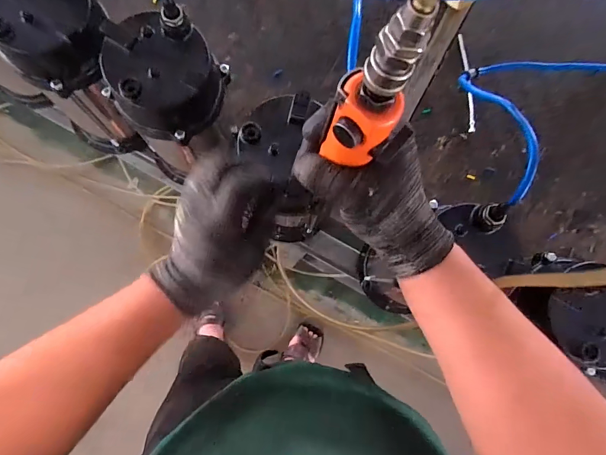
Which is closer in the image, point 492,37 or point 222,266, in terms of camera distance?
point 222,266

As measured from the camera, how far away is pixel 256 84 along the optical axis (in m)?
0.68

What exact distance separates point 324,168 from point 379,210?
1.93 inches

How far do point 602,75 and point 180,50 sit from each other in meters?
0.72

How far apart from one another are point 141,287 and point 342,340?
106.7cm

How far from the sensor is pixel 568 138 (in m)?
0.71

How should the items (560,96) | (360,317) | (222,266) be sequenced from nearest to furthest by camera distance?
(222,266) < (560,96) < (360,317)

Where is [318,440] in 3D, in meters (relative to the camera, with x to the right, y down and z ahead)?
(0.012, 0.166, 0.291)

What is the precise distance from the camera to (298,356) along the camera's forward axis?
133.1cm

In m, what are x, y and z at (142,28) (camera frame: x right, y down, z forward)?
(-0.165, -0.205, 0.395)

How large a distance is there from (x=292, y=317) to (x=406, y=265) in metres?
1.10

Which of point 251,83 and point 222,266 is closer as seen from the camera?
point 222,266

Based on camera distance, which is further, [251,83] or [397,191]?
[251,83]

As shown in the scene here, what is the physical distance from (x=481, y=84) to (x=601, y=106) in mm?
211

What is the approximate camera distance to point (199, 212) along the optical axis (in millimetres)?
319

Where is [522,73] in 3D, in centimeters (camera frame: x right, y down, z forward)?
(37.3, -26.0, 64.4)

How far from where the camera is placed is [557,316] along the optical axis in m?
0.39

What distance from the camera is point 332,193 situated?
271 mm

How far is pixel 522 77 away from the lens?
644 millimetres

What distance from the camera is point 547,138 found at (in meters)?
0.74

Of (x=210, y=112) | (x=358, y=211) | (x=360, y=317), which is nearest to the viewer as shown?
(x=358, y=211)

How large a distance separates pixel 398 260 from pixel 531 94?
1.718 feet

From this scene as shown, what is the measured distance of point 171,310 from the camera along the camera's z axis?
13.77 inches
